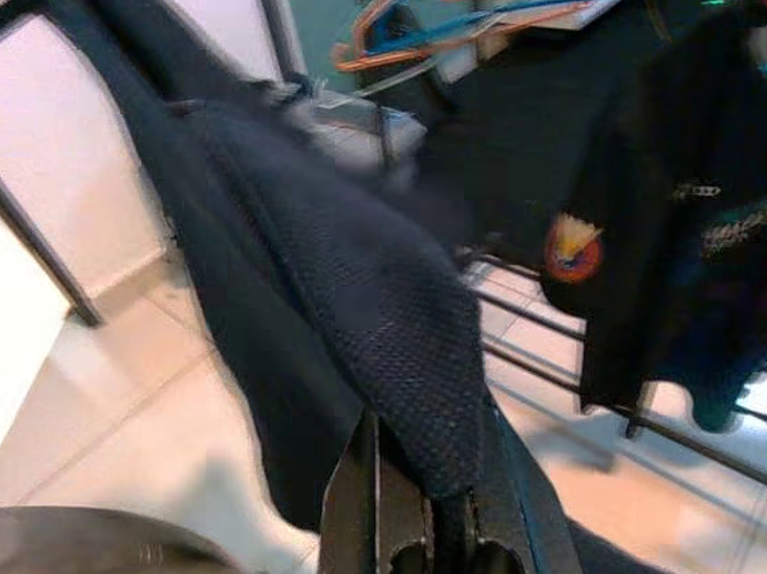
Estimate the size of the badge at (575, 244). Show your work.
Actual span: about 6.8 cm
Opposite edges: (563, 281), (583, 221)
Span in pixels = sqrt((583 - 563)^2 + (281 - 221)^2) = 63 px
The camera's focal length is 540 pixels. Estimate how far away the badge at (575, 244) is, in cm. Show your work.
Distance = focal length * actual span / span in pixels = 540 * 6.8 / 63 = 58.3 cm
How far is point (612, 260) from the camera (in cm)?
54.4
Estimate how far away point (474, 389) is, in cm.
7.3
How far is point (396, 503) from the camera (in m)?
0.070
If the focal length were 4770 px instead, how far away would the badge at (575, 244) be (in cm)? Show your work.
Distance = focal length * actual span / span in pixels = 4770 * 6.8 / 63 = 514.9 cm
